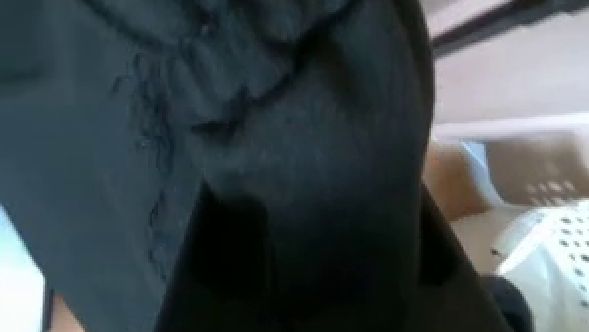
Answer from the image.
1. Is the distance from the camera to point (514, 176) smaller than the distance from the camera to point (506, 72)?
Nope.
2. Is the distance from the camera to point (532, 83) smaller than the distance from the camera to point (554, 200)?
Yep.
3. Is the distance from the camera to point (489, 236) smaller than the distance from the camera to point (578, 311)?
Yep.
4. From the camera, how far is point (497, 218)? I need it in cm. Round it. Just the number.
110
